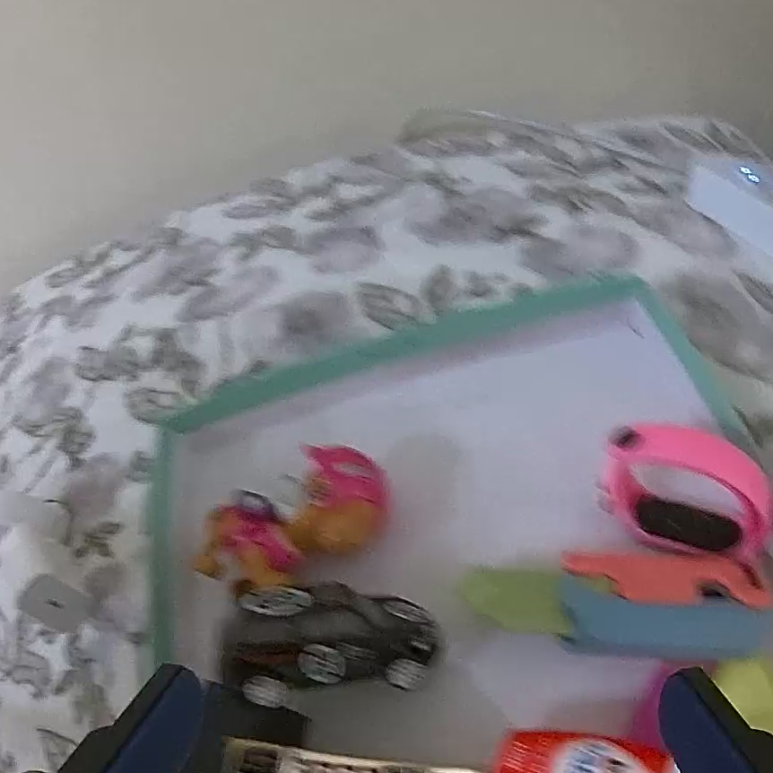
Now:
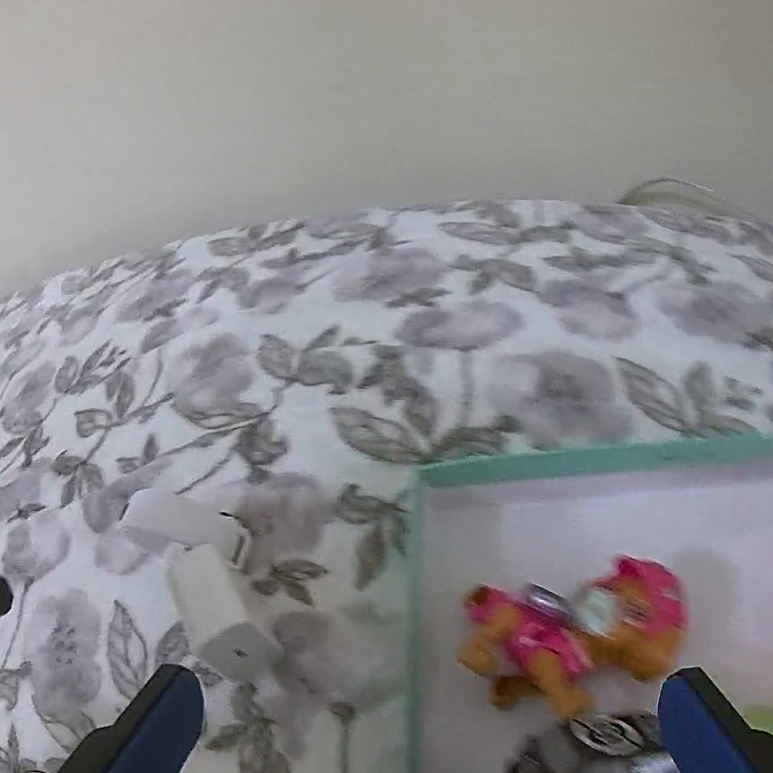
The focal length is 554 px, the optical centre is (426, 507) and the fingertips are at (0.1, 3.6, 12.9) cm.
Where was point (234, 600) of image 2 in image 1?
[42, 562]
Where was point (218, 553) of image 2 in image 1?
[32, 530]
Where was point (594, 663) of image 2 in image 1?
[298, 548]
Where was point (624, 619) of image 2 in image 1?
[311, 501]
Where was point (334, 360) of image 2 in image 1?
[126, 353]
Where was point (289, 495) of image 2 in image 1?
[96, 473]
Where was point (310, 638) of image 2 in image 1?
[112, 585]
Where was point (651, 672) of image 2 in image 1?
[345, 545]
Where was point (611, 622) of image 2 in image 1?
[299, 507]
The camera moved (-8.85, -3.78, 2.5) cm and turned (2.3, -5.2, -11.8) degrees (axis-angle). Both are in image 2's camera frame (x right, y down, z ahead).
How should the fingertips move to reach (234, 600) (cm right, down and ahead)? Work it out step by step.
Match in image 1: (42, 562)
Lens distortion: too large to triangulate
Depth by eye ≈ 19.7 cm
Right of the camera ≈ -7.2 cm
Down from the camera ≈ 3.5 cm
Offset = (right, down, depth) - fingertips = (-7.2, 3.5, 19.7) - (0.1, 3.6, 12.9) = (-7.3, -0.1, 6.8) cm
Would the fingertips close on that exact spot? no
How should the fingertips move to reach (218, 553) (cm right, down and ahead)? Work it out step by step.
Match in image 1: (32, 530)
Lens distortion: too large to triangulate
Depth by eye ≈ 21.2 cm
Right of the camera ≈ -8.4 cm
Down from the camera ≈ 1.9 cm
Offset = (right, down, depth) - fingertips = (-8.4, 1.9, 21.2) - (0.1, 3.6, 12.9) = (-8.5, -1.7, 8.3) cm
Would the fingertips close on that exact spot? no
